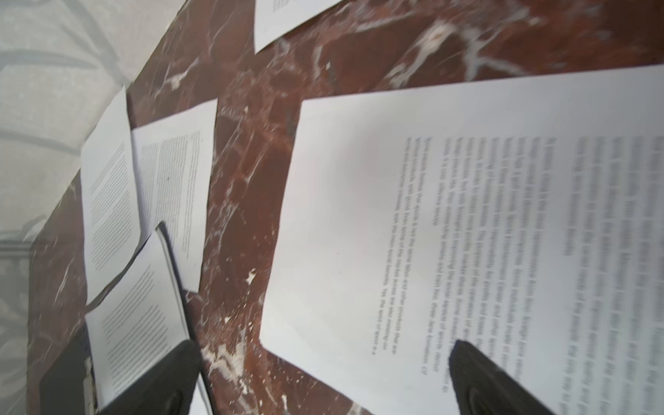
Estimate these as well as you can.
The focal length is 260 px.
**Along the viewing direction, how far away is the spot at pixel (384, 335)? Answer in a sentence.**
In this image, the depth of the spot at pixel (384, 335) is roughly 17.7 centimetres.

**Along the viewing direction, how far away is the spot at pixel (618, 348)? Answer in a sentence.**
In this image, the depth of the spot at pixel (618, 348) is roughly 12.5 centimetres.

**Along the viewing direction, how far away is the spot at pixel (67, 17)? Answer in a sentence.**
In this image, the depth of the spot at pixel (67, 17) is roughly 35.2 centimetres.

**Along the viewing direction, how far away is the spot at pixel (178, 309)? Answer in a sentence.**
In this image, the depth of the spot at pixel (178, 309) is roughly 28.3 centimetres.

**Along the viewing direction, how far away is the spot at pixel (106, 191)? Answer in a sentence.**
In this image, the depth of the spot at pixel (106, 191) is roughly 42.8 centimetres.

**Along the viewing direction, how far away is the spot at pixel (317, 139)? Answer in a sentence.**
In this image, the depth of the spot at pixel (317, 139) is roughly 22.2 centimetres.

